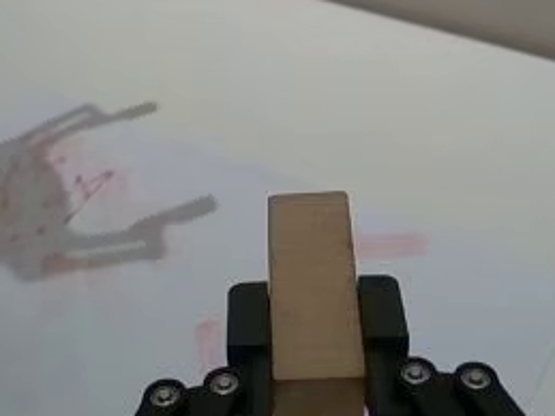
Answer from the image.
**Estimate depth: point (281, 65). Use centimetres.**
44.5 centimetres.

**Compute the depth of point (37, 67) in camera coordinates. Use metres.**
0.478 metres.

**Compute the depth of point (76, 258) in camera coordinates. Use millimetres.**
356 millimetres.

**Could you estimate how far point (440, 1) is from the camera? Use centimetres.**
46.2 centimetres.

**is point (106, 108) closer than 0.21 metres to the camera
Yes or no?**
No.

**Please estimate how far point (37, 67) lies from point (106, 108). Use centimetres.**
7.1 centimetres.

